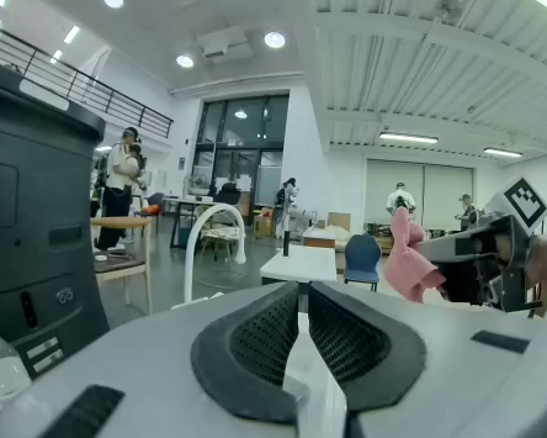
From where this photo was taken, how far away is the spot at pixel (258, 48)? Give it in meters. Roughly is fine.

3.50 m

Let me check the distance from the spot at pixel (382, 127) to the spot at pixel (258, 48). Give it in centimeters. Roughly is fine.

362 cm

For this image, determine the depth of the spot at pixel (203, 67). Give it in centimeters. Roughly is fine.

423 cm

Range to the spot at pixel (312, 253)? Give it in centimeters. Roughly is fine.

145 cm

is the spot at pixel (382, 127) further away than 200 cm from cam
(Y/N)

Y

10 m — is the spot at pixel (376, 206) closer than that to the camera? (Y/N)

Y

